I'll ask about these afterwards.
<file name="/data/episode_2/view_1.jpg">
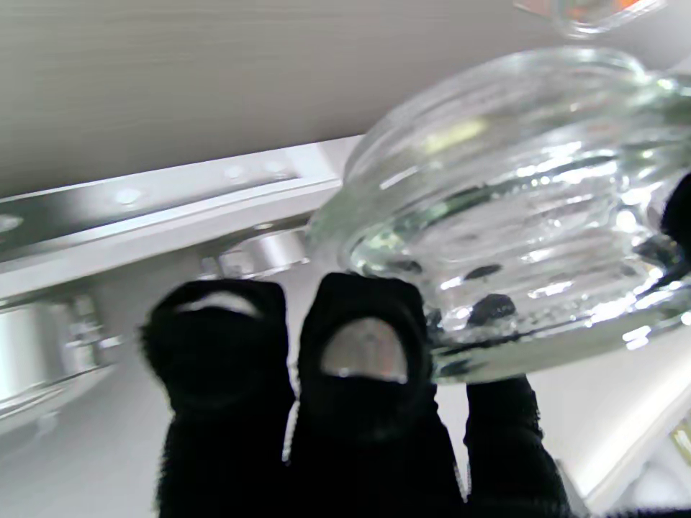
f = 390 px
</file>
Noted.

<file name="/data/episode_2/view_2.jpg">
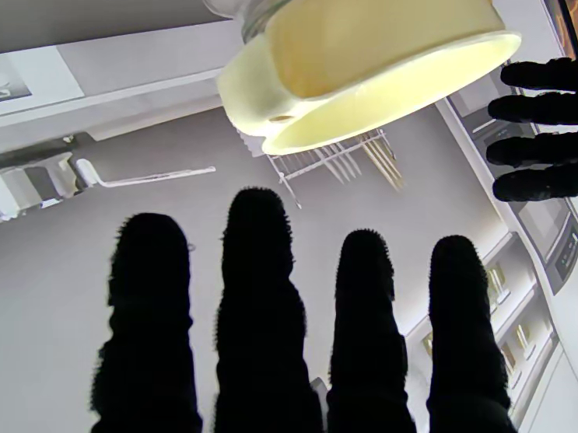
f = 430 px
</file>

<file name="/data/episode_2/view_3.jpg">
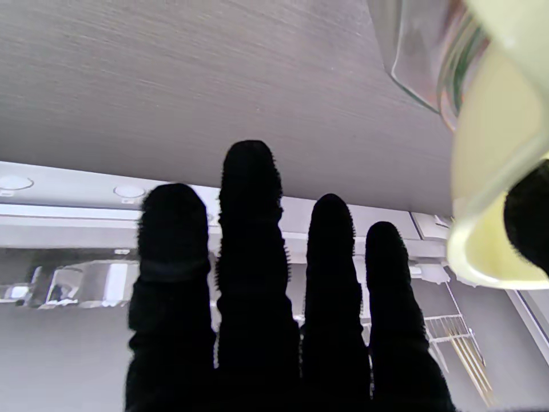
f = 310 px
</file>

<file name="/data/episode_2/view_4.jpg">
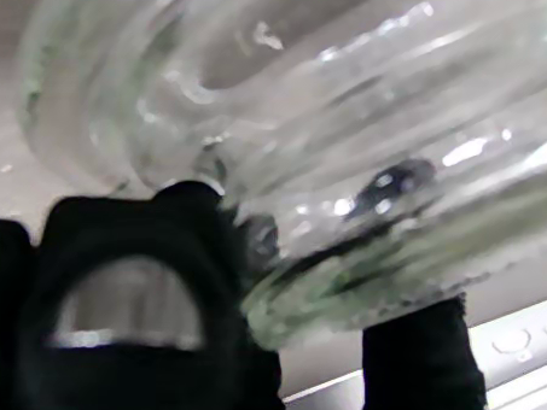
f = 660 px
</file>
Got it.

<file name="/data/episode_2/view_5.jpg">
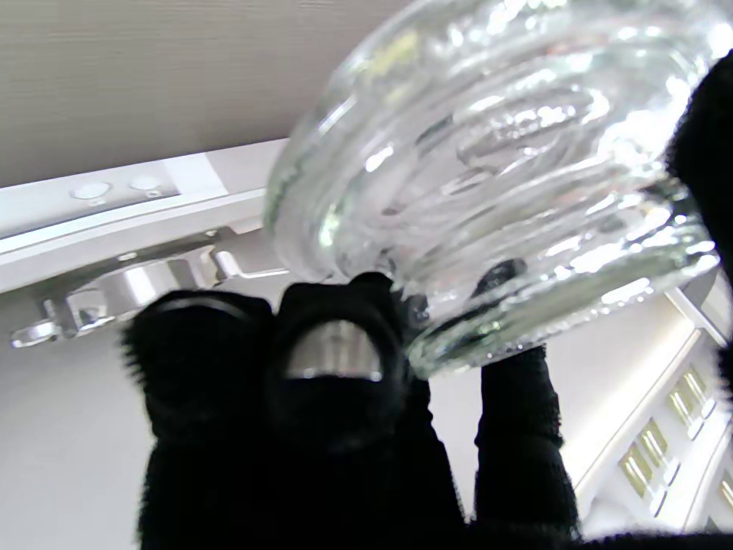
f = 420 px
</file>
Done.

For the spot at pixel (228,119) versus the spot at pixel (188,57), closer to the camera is the spot at pixel (188,57).
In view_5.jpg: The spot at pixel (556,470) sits 112 millimetres from the camera.
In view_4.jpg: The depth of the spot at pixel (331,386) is 495 millimetres.
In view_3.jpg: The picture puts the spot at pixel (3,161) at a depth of 339 millimetres.
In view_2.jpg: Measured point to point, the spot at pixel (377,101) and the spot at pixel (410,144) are 494 millimetres apart.
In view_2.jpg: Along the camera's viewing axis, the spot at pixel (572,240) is 934 millimetres out.
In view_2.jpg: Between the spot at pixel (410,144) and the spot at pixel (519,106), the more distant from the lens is the spot at pixel (410,144).
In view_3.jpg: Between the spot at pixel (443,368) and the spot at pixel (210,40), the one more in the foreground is the spot at pixel (210,40).
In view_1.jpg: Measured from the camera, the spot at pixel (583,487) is 354 millimetres away.
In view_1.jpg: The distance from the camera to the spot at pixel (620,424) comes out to 401 millimetres.
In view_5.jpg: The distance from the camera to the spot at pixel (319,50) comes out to 376 millimetres.
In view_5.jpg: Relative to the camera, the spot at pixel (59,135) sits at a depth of 331 millimetres.
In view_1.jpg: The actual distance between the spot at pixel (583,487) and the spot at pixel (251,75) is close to 486 millimetres.
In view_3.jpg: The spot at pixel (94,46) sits 226 millimetres from the camera.
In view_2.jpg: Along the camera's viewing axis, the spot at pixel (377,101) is 226 millimetres out.
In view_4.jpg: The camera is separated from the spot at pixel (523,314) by 550 millimetres.
